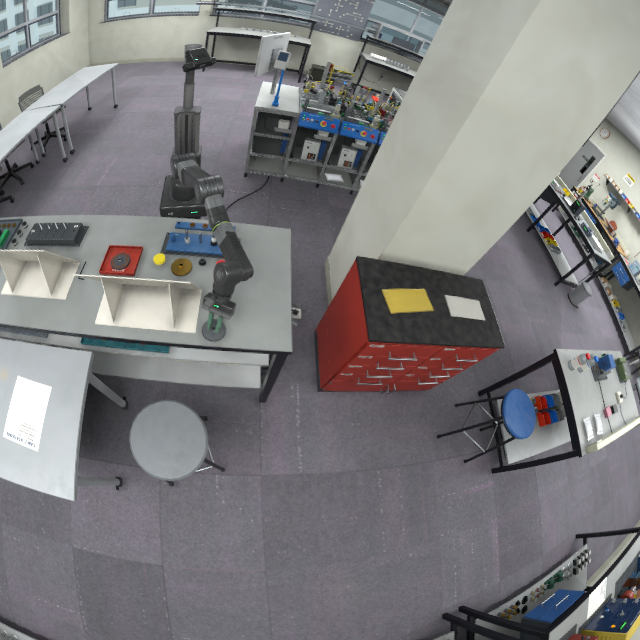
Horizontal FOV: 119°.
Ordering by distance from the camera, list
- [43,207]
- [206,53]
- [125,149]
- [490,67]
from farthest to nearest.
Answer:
[125,149], [43,207], [206,53], [490,67]

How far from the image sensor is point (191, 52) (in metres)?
0.890

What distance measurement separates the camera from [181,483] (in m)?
1.495

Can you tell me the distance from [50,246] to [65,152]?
9.532ft

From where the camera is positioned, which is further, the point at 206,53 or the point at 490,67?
the point at 206,53

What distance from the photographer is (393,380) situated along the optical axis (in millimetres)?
1857

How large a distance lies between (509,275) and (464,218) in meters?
2.699

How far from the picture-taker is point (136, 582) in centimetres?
108.9

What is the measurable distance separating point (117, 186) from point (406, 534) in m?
3.876

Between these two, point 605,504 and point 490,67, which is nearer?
point 490,67

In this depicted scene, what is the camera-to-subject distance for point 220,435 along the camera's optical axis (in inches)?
67.15

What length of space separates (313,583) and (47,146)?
5374 mm

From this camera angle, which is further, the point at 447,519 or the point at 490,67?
the point at 447,519

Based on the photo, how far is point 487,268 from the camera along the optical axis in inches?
129.24

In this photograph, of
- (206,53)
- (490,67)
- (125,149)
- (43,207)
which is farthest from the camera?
(125,149)

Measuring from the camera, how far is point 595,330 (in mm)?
3649

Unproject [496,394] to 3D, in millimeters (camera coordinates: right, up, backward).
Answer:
(1604, -677, -2421)

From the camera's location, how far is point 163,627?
97.6cm

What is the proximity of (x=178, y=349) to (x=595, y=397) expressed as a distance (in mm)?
2738

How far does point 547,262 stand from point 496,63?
15.028 ft

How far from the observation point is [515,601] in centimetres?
133.3

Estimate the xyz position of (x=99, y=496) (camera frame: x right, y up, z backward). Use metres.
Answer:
(-1.312, -1.050, -1.282)

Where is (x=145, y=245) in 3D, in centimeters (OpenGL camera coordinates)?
(-77.3, 33.0, -118.4)
